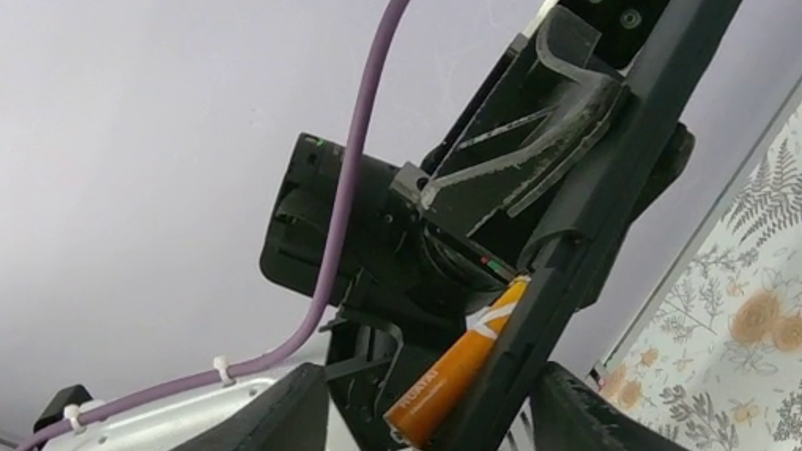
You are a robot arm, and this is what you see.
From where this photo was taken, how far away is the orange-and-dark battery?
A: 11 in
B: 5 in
B
